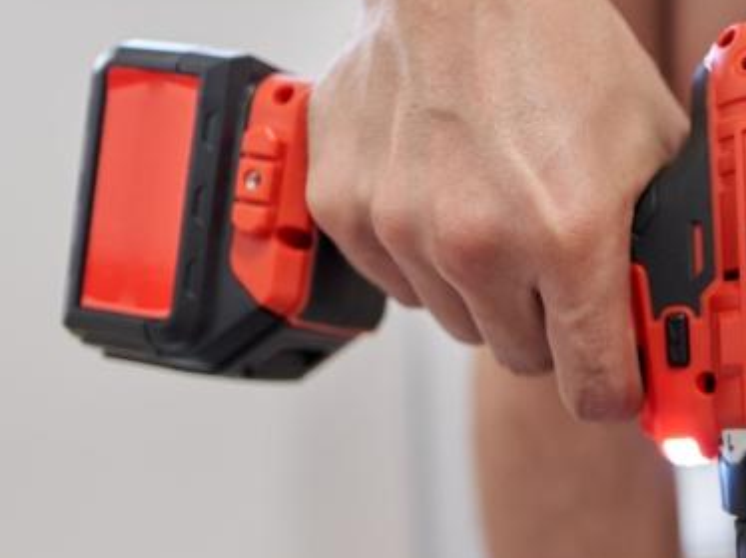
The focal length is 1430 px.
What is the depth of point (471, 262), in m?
0.32
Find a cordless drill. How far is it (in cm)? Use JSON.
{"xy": [701, 289], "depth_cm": 31.0}
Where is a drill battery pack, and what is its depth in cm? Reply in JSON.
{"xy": [204, 220], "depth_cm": 36.7}
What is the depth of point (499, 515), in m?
0.50
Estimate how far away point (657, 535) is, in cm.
50.7
